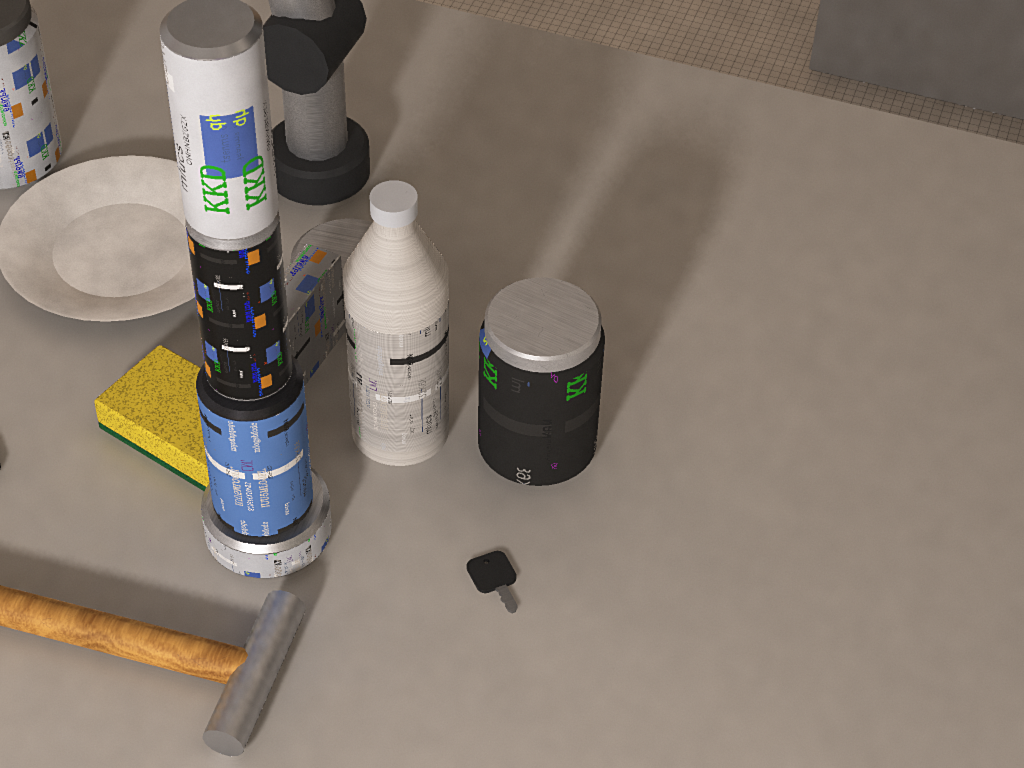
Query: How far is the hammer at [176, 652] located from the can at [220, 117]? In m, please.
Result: 0.37
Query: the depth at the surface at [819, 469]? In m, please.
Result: 1.37
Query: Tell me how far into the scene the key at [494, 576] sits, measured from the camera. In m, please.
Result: 1.30
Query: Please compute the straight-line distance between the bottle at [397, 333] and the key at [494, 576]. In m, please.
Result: 0.17
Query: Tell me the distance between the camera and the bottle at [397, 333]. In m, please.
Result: 1.27
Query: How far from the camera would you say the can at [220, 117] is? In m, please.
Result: 1.03
